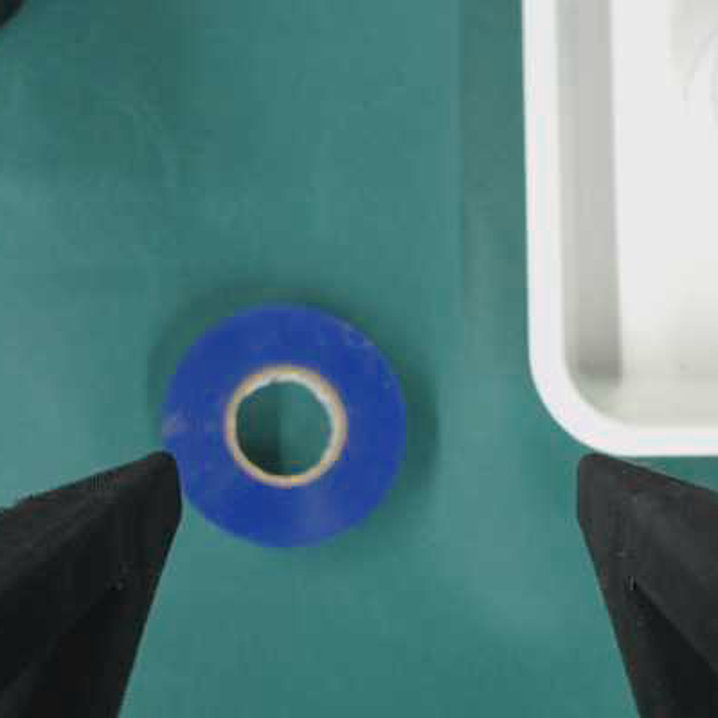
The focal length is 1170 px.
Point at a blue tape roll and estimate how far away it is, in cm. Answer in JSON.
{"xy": [269, 342], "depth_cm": 35.9}
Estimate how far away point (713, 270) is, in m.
0.397
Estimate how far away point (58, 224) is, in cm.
36.4
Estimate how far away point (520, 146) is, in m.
0.387
